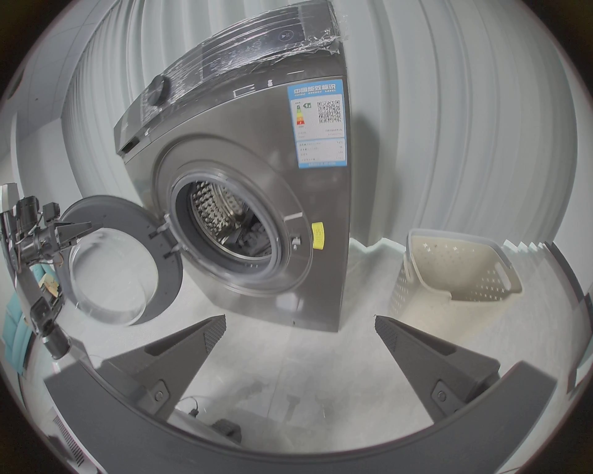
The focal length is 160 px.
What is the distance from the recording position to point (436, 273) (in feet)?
1.637

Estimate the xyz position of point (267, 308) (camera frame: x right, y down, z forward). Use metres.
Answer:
(-0.106, 0.257, 0.538)

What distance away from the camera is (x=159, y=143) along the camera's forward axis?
0.769ft

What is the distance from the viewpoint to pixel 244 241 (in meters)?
0.608

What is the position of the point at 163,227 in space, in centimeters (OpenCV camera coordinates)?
(-38.2, -2.6, 37.9)

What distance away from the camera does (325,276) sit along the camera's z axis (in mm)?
351

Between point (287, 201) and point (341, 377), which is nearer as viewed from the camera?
point (287, 201)

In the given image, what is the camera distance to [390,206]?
2.527 feet

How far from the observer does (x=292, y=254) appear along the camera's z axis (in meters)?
0.341

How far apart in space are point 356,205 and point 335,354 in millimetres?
683

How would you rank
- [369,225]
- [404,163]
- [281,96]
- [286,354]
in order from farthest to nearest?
[369,225] → [404,163] → [286,354] → [281,96]

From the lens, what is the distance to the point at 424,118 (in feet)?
1.534

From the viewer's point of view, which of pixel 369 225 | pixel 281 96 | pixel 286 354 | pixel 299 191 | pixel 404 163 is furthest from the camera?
pixel 369 225

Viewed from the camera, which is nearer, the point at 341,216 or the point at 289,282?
the point at 341,216

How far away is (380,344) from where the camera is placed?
486mm

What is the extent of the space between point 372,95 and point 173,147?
714 millimetres

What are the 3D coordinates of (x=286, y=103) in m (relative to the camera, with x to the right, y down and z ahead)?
(-0.013, -0.168, 0.166)

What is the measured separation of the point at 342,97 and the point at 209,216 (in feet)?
2.097

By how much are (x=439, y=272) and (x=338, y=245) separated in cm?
53.9

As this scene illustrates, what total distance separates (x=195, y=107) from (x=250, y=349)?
747 millimetres

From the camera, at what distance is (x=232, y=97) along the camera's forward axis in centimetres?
16.9

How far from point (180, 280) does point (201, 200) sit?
315mm

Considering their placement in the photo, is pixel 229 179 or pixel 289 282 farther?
pixel 289 282
